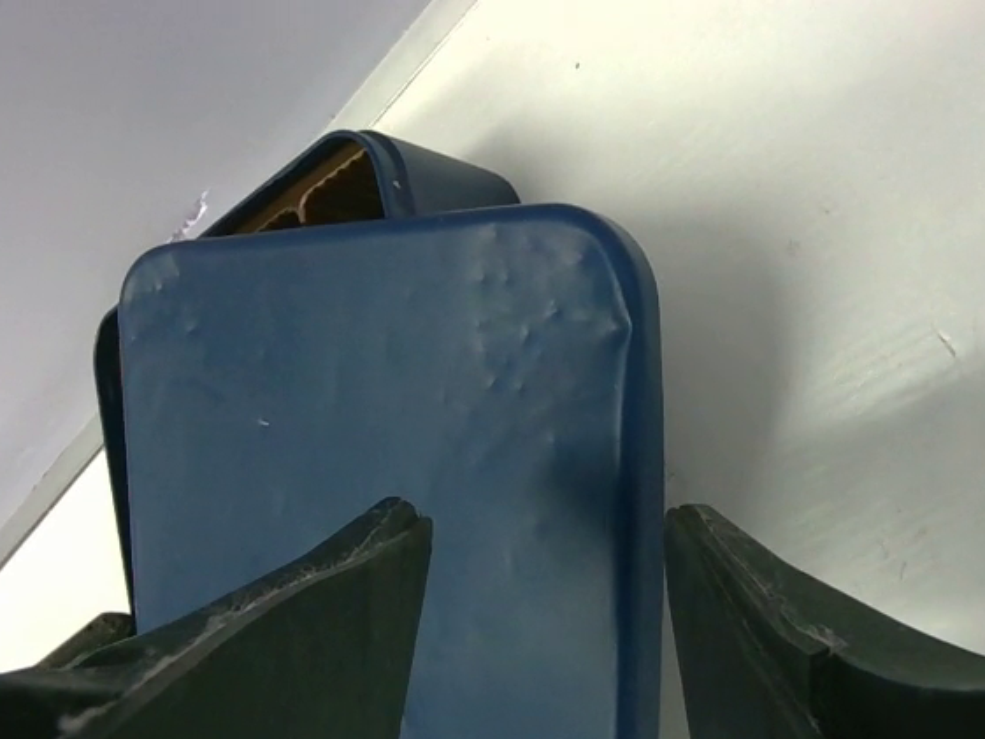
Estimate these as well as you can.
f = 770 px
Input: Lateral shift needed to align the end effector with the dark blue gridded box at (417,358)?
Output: Should be 0.032m to the left.
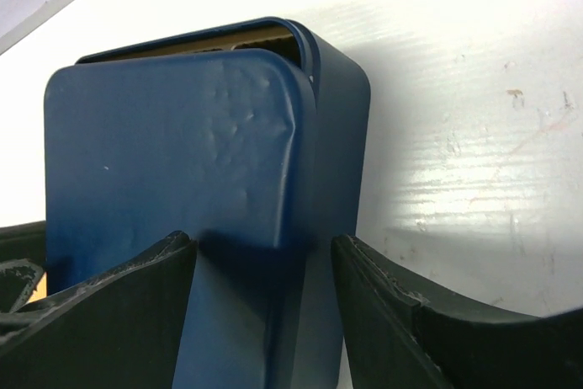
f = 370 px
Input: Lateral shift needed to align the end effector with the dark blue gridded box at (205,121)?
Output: Should be 0.022m to the left.
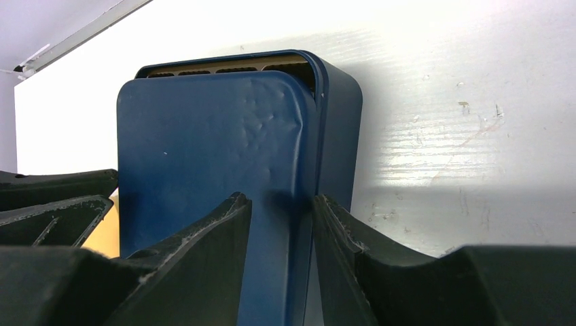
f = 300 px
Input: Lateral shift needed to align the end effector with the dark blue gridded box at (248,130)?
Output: Should be 0.017m to the left.
